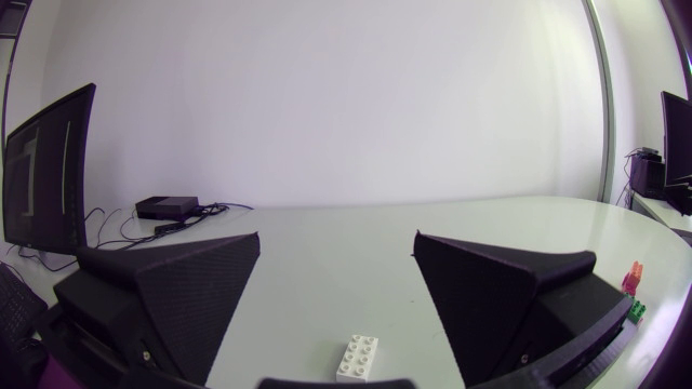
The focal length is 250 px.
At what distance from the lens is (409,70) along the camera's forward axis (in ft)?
2.337

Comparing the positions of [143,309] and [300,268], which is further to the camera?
[300,268]

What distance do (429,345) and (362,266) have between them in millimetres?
220

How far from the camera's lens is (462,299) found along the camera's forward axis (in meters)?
0.066

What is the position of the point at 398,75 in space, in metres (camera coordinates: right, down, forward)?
(0.203, -0.319, 0.717)

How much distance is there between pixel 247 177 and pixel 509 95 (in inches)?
39.47

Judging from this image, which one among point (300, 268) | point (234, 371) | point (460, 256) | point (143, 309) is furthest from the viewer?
point (300, 268)

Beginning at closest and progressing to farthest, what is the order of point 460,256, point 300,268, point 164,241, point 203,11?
point 460,256 < point 300,268 < point 164,241 < point 203,11

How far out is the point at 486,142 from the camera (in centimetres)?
74.8

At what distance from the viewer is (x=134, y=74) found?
2.371 feet

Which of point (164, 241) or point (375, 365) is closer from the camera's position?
point (375, 365)

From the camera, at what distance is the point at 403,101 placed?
0.733m

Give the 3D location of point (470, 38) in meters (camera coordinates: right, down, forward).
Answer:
(0.486, -0.488, 0.675)

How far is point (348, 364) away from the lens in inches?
8.01

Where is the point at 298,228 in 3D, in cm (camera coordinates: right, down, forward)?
(-9.4, 14.1, 63.9)

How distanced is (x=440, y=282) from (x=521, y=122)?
3.182 feet

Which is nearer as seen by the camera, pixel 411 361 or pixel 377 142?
pixel 411 361

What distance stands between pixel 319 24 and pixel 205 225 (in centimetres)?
72.4

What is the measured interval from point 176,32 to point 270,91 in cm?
50.3

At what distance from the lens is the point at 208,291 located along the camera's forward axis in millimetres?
63

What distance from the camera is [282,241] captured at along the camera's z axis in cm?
56.0

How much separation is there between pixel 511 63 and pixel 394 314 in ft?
3.099

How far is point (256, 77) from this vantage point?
0.730 meters
